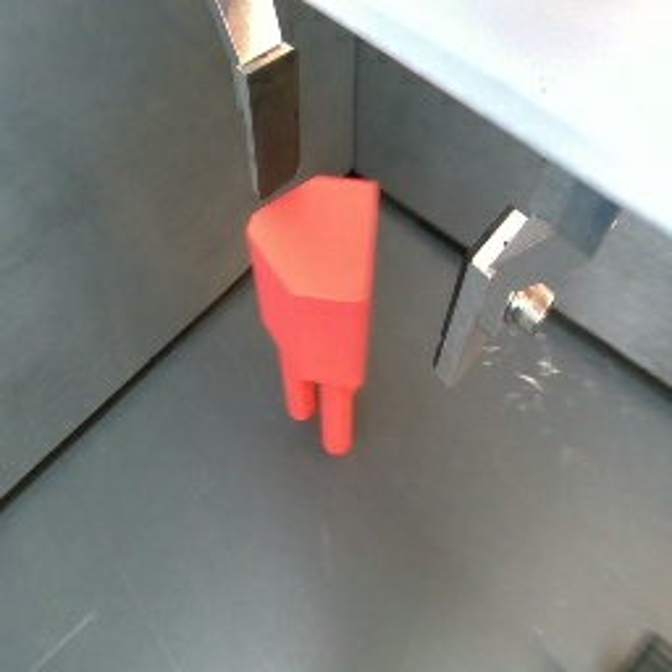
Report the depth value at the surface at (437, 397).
About 24.1 cm.
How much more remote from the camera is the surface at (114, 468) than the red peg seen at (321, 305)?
About 8.0 cm.
